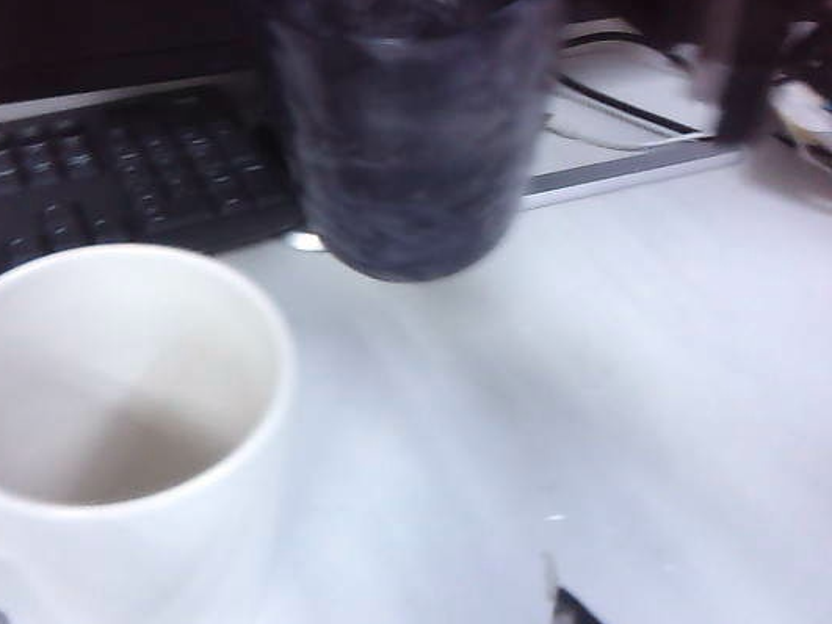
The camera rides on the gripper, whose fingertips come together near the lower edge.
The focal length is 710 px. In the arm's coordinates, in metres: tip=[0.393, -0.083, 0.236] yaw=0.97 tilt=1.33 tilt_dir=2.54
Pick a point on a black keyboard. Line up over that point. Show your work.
Black keyboard: at (35, 195)
Where the gripper would land: below the image
Gap right in the image ≈ -0.140 m
Gap up in the image ≈ 0.256 m
Image right, in the arm's axes = (cos(yaw), sin(yaw)) = (cos(0.97), sin(0.97)) = (0.565, 0.825)
Image up, in the arm's axes = (-sin(yaw), cos(yaw)) = (-0.825, 0.565)
Move = gap right × image right + gap up × image up = -0.140 × (0.565, 0.825) + 0.256 × (-0.825, 0.565) = (-0.290, 0.029) m
Target = tip + move = (0.393, -0.083) + (-0.290, 0.029) = (0.103, -0.054) m
Length of the move = √((-0.290)² + 0.029²) = 0.291 m
Lined up already (within 0.02 m)? 0.291 ≥ 0.02, so no
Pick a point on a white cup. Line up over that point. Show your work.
White cup: at (104, 431)
Where the gripper would land: below the image
Gap right in the image ≈ -0.065 m
Gap up in the image ≈ 0.103 m
Image right, in the arm's axes = (cos(yaw), sin(yaw)) = (cos(0.97), sin(0.97)) = (0.565, 0.825)
Image up, in the arm's axes = (-sin(yaw), cos(yaw)) = (-0.825, 0.565)
Move = gap right × image right + gap up × image up = -0.065 × (0.565, 0.825) + 0.103 × (-0.825, 0.565) = (-0.122, 0.005) m
Target = tip + move = (0.393, -0.083) + (-0.122, 0.005) = (0.271, -0.078) m
Length of the move = √((-0.122)² + 0.005²) = 0.122 m
Lined up already (within 0.02 m)? 0.122 ≥ 0.02, so no
